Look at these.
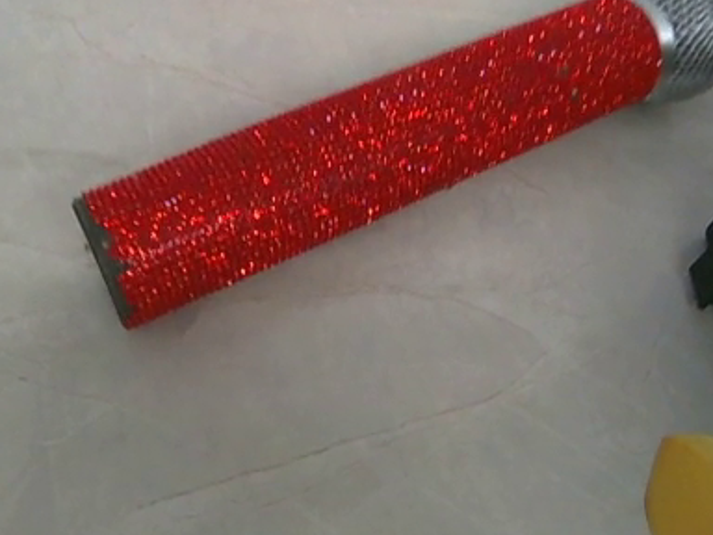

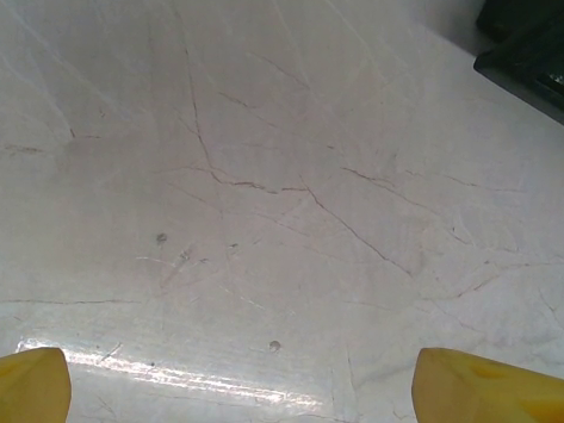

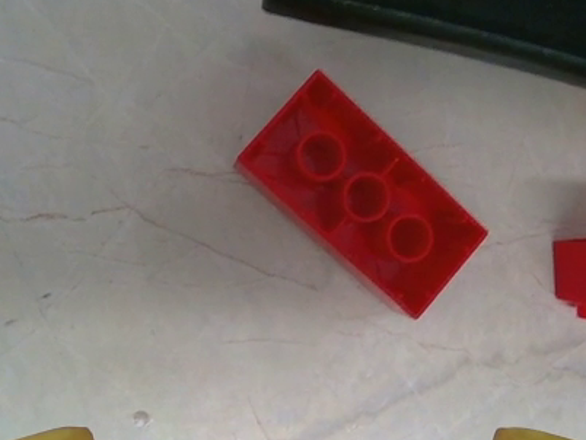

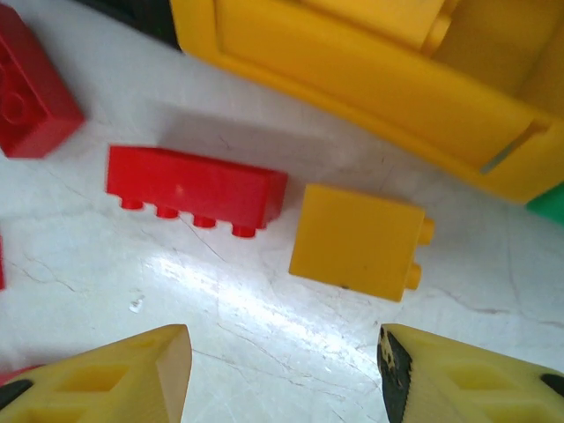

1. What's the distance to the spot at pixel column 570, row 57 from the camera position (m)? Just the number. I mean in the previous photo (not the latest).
0.149
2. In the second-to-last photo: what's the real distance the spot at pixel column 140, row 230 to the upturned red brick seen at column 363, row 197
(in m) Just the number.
0.063
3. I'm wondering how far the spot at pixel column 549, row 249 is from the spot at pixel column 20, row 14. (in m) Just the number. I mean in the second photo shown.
0.229
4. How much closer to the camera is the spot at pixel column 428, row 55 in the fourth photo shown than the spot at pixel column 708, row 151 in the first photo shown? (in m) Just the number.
0.162
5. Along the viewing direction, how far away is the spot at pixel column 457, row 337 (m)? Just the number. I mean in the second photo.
0.212
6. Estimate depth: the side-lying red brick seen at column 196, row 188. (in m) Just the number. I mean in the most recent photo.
0.123
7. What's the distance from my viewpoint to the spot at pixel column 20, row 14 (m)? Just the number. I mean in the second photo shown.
0.127
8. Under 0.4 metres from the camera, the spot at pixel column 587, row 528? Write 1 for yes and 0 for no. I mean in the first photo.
1
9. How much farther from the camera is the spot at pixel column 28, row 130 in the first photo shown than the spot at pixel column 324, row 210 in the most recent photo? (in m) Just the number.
0.120
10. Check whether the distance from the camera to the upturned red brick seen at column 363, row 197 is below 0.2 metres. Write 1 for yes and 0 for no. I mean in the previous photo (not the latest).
1
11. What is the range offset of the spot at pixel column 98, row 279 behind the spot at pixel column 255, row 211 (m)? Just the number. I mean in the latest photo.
0.056
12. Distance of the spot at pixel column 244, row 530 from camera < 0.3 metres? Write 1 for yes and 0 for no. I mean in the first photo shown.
1
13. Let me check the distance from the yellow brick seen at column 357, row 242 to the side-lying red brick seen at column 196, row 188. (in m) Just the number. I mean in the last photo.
0.059
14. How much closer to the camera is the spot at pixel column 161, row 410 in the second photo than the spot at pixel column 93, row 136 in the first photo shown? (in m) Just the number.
0.069
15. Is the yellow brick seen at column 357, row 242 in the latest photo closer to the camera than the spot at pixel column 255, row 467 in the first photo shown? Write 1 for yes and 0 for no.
1
